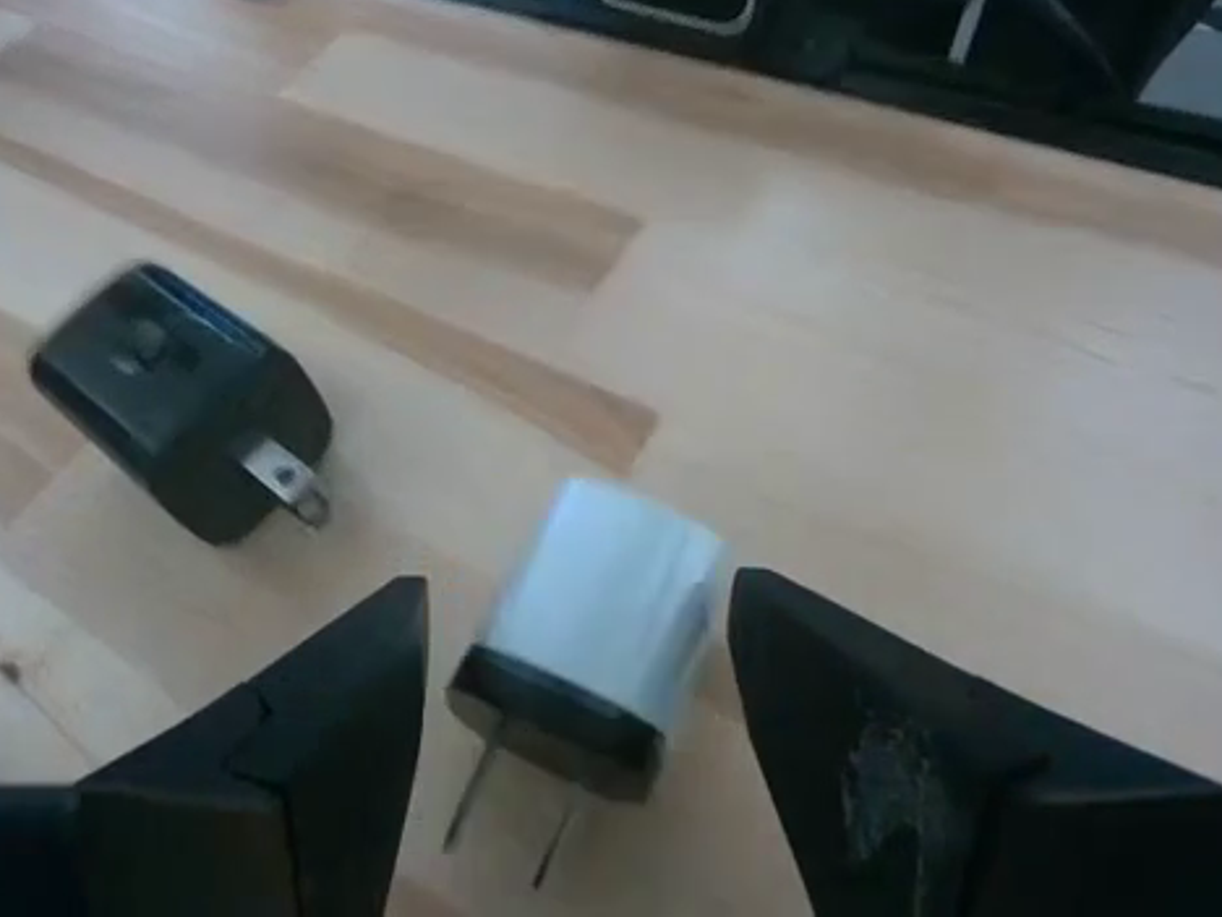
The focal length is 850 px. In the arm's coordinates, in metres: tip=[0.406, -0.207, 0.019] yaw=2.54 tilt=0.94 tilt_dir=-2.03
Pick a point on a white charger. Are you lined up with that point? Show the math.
White charger: at (583, 625)
Going straight down, the gripper lands at: (590, 602)
Offset right in the picture ≈ -0.001 m
Offset up in the picture ≈ -0.003 m
Picture right, in the arm's axes = (cos(yaw), sin(yaw)) = (cos(2.54), sin(2.54)) = (-0.824, 0.566)
Picture up, in the arm's axes = (-sin(yaw), cos(yaw)) = (-0.566, -0.824)
Move = offset right × picture right + offset up × picture up = -0.001 × (-0.824, 0.566) + (-0.003) × (-0.566, -0.824) = (0.003, 0.002) m
Target = tip + move = (0.406, -0.207) + (0.003, 0.002) = (0.409, -0.205) m
Distance to move = √(0.003² + 0.002²) = 0.004 m
Lined up (within 0.02 m)? 0.004 < 0.02, so yes
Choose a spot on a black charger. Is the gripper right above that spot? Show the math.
Black charger: at (181, 427)
Going straight down, the gripper lands at: (590, 602)
Offset right in the picture ≈ -0.062 m
Offset up in the picture ≈ 0.032 m
Picture right, in the arm's axes = (cos(yaw), sin(yaw)) = (cos(2.54), sin(2.54)) = (-0.824, 0.566)
Picture up, in the arm's axes = (-sin(yaw), cos(yaw)) = (-0.566, -0.824)
Move = offset right × picture right + offset up × picture up = -0.062 × (-0.824, 0.566) + 0.032 × (-0.566, -0.824) = (0.033, -0.061) m
Target = tip + move = (0.406, -0.207) + (0.033, -0.061) = (0.439, -0.268) m
Distance to move = √(0.033² + (-0.061)²) = 0.069 m
Lined up (within 0.02 m)? 0.069 ≥ 0.02, so no
